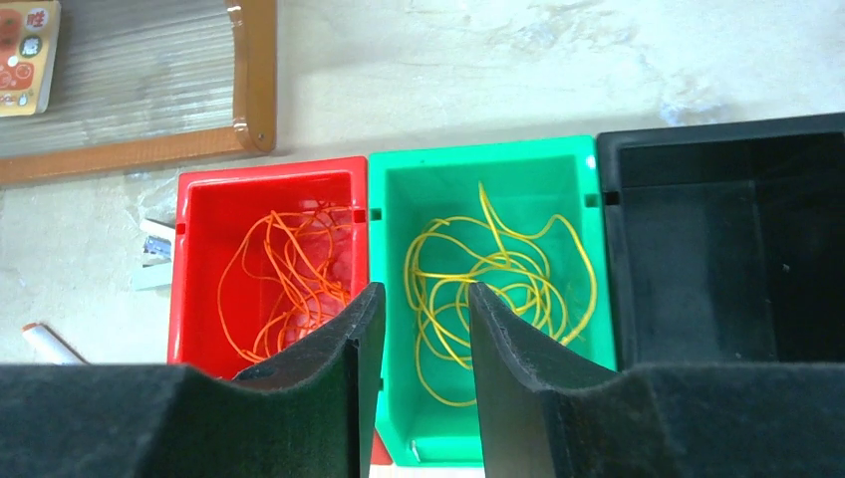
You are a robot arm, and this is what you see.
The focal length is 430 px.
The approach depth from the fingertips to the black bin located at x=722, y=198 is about 11.4 centimeters.
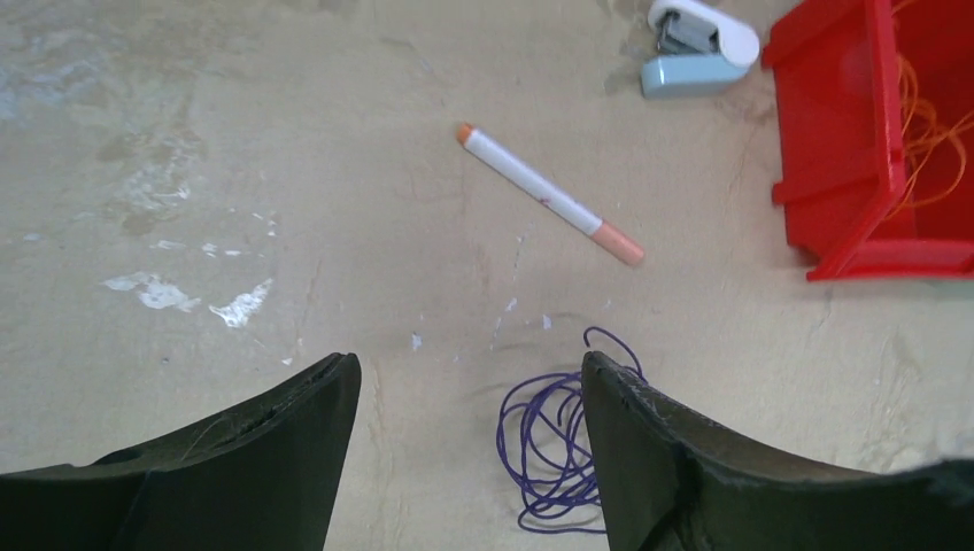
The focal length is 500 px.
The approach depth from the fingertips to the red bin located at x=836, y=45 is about 19.3 centimeters.
